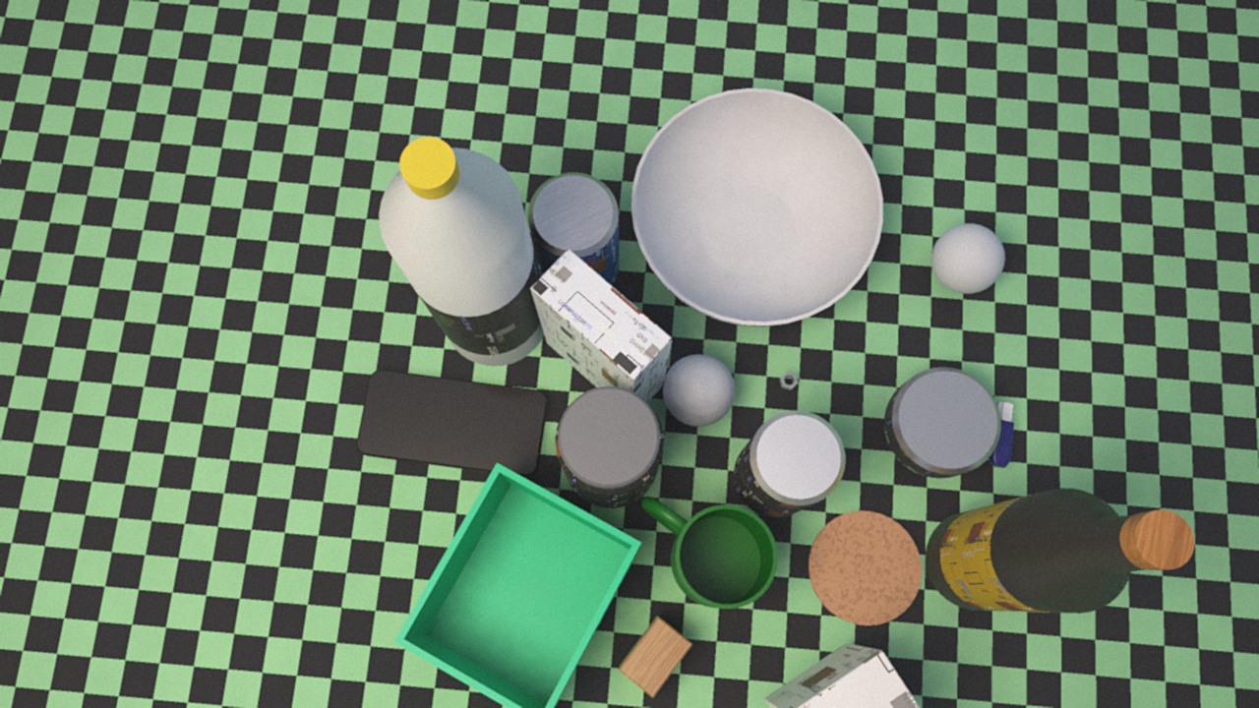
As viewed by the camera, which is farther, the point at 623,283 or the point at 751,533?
the point at 623,283

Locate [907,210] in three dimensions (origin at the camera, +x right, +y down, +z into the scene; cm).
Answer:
(23.6, -12.2, 89.4)

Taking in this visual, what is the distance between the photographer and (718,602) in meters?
0.816

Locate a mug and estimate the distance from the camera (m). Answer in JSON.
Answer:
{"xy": [719, 554], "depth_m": 0.824}

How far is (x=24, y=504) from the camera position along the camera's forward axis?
0.835 metres

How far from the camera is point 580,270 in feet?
2.345

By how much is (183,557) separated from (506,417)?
0.900 ft

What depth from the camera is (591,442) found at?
0.709 m

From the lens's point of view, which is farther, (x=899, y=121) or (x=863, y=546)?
(x=899, y=121)

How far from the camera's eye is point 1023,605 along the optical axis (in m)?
0.676

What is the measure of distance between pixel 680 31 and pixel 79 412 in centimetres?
59.8

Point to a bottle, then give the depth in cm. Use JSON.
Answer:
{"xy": [1050, 553], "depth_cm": 61.7}

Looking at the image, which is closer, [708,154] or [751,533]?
[751,533]

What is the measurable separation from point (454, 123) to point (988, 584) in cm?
56.6

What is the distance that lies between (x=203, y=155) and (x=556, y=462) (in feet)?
1.328

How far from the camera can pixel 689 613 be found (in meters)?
0.818

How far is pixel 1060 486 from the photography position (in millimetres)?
841

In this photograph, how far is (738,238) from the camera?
2.898 ft

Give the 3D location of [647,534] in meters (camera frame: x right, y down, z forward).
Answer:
(0.014, 0.143, 0.831)
